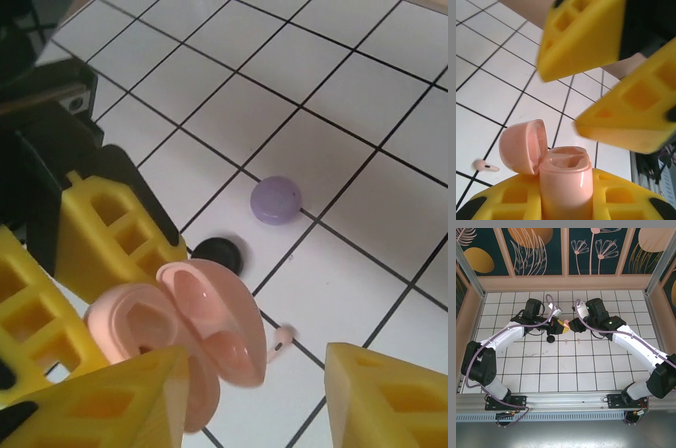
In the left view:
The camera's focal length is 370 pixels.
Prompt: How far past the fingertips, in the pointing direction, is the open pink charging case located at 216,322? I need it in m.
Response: About 0.017 m along the axis.

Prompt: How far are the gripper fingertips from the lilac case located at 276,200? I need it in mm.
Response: My estimate: 260 mm.

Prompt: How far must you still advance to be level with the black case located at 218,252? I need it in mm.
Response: About 223 mm, forward only.

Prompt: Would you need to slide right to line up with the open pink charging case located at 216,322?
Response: no

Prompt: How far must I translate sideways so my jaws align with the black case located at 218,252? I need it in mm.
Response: It comes to 29 mm left.

